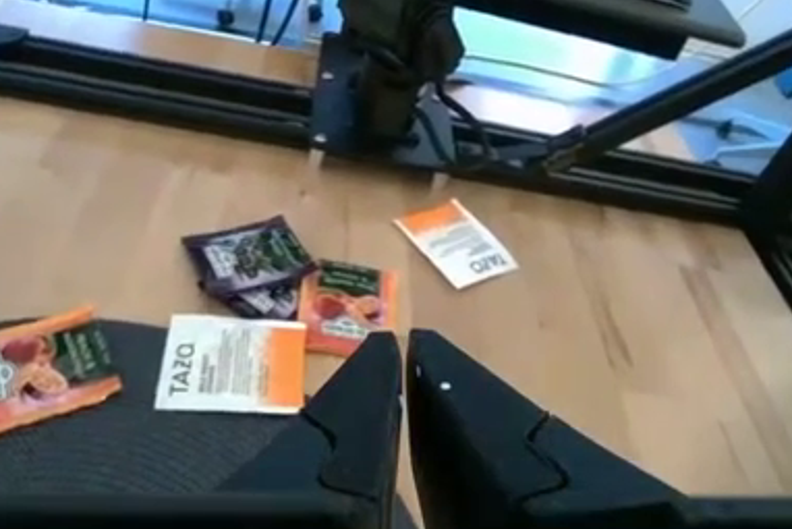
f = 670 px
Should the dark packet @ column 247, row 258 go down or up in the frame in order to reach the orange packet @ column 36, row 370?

Down

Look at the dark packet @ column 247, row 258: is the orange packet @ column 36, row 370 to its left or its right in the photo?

Left

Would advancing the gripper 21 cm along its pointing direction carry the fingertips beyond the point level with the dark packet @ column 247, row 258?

No

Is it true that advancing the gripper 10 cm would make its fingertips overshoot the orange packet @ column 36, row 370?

No

